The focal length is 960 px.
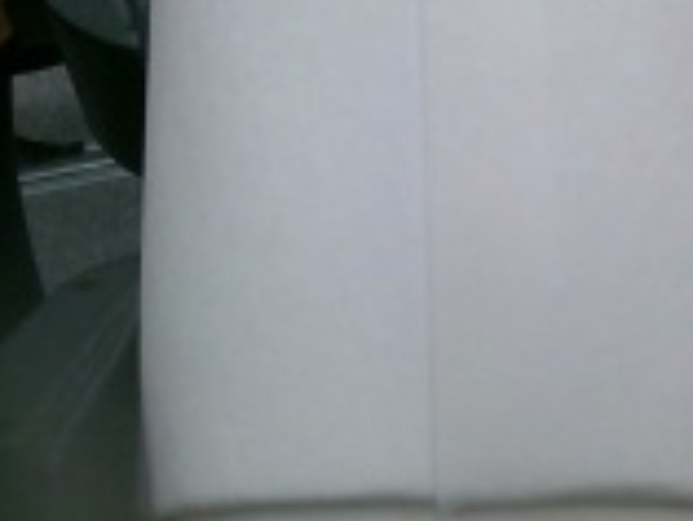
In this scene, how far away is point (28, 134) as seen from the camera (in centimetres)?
146.0

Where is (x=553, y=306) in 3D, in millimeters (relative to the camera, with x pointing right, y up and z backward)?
(13, -3, -61)

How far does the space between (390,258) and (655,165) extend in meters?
0.018

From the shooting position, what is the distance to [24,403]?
6.9 cm

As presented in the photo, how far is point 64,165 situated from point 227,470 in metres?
1.384

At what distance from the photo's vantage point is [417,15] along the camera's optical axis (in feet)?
0.214

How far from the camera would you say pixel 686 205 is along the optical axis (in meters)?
0.062

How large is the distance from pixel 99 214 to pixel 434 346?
1.274 meters

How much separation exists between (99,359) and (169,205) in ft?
0.042

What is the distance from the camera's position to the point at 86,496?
2.68 inches

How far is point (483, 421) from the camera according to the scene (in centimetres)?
6.0

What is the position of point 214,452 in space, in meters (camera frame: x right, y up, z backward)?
(-0.009, -0.013, -0.065)

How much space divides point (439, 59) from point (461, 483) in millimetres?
28

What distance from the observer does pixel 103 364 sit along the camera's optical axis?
0.241ft

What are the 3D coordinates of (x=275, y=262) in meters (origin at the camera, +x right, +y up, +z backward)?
(-0.005, 0.000, -0.066)

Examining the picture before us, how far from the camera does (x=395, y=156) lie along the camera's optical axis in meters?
0.064

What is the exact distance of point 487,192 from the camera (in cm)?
6.3

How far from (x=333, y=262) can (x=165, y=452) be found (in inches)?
0.71
